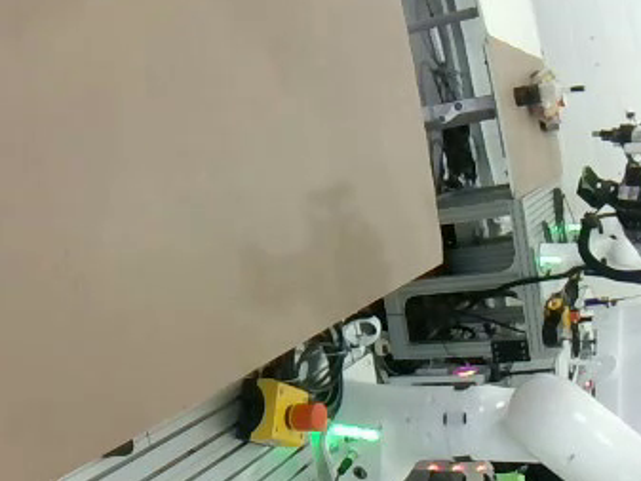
- The spot at [35, 135] further away than the spot at [132, 244]?
- no
- How much farther from the camera is the spot at [330, 364] than the spot at [145, 443]?
- 34.1 centimeters
- So how far is the spot at [581, 12] from the spot at [145, 443]?
- 429.2 centimeters
- Which is farther from the spot the photo was taken from, the spot at [8, 25] or the spot at [350, 164]?
- the spot at [350, 164]
- What's the depth of the spot at [581, 12] in this frame?
- 414.2 centimeters
- How far off is the spot at [8, 25] from the spot at [132, 244]?
- 19.7 centimeters
- how far the spot at [330, 364] from the spot at [350, 164]
- 32.5 centimeters
